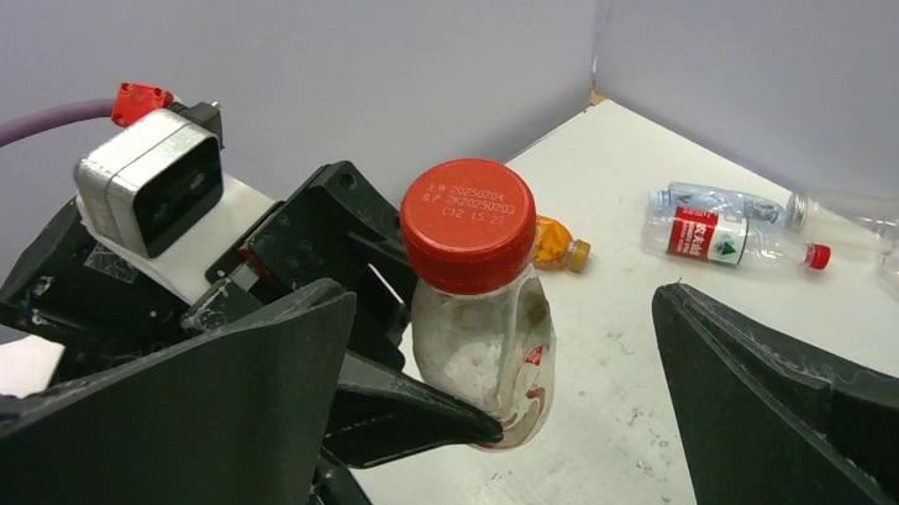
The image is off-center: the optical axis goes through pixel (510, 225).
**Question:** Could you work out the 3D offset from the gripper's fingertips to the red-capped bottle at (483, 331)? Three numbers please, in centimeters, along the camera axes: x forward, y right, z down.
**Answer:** (2.7, -0.6, 1.7)

